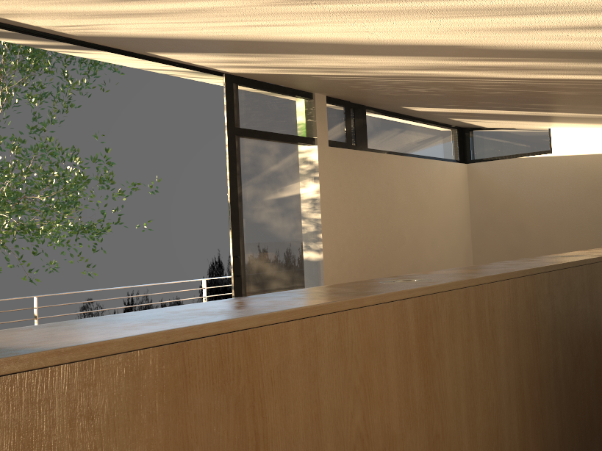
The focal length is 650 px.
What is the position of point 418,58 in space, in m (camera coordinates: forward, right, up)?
(3.97, 0.73, 1.04)

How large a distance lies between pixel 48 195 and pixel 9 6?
431cm

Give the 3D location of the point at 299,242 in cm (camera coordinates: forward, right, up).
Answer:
(585, -1, -15)

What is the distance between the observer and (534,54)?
3.57 metres

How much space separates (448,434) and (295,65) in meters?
3.48

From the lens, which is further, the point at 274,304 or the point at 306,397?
the point at 274,304

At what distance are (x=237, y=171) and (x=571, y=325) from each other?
11.5ft

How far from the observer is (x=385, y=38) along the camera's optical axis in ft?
11.4

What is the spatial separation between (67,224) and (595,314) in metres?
6.99

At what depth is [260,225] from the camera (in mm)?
5494

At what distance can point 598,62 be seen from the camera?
11.9 feet

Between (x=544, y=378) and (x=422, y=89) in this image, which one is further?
(x=422, y=89)

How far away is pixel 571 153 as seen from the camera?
290 inches

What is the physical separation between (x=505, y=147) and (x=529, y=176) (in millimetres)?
526

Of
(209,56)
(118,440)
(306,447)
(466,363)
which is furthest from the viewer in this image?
(209,56)

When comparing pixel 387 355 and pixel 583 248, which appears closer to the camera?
pixel 387 355

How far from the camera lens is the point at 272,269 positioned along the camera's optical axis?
5.57 metres

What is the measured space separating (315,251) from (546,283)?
3989mm

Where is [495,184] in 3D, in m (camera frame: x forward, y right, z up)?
(8.00, 2.44, 0.51)

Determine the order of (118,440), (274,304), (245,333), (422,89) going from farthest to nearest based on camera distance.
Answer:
(422,89) → (274,304) → (245,333) → (118,440)

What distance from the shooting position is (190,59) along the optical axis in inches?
186

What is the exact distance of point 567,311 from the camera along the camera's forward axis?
2.19 meters

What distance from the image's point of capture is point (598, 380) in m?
2.40
